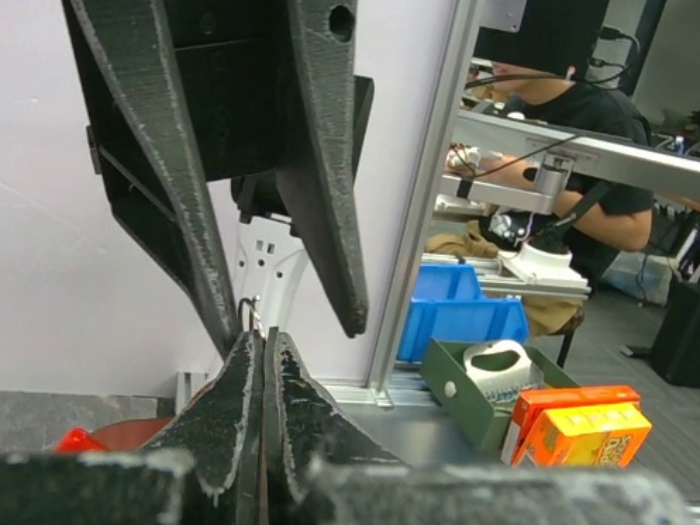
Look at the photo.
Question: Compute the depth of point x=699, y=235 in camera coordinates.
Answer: Roughly 4053 millimetres.

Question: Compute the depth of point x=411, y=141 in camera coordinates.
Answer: Roughly 800 millimetres.

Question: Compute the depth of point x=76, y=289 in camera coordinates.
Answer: Roughly 765 millimetres.

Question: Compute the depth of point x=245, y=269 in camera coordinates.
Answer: Roughly 505 millimetres.

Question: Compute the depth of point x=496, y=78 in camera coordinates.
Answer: Roughly 892 millimetres.

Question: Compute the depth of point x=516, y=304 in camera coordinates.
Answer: Roughly 1038 millimetres.

